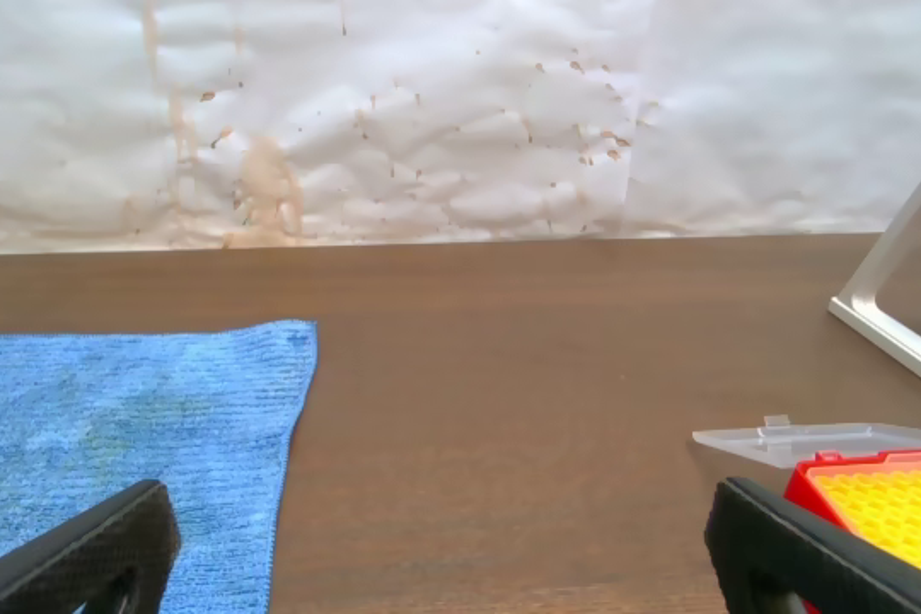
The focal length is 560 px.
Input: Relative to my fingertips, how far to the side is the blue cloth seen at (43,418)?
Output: left: 10.6in
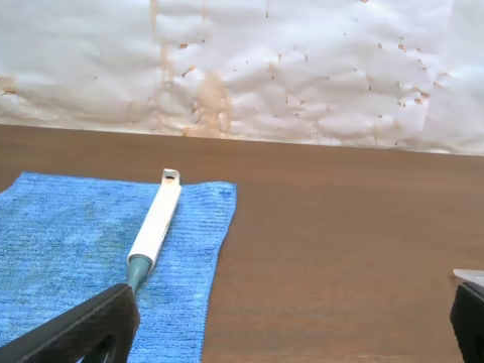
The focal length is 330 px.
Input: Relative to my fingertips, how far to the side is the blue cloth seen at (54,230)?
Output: left: 10.6in
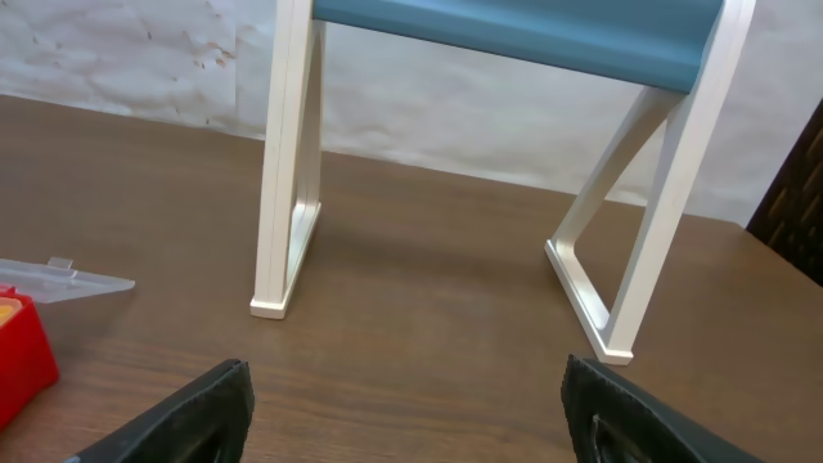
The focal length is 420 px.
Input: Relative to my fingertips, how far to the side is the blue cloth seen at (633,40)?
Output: right: 5.7in
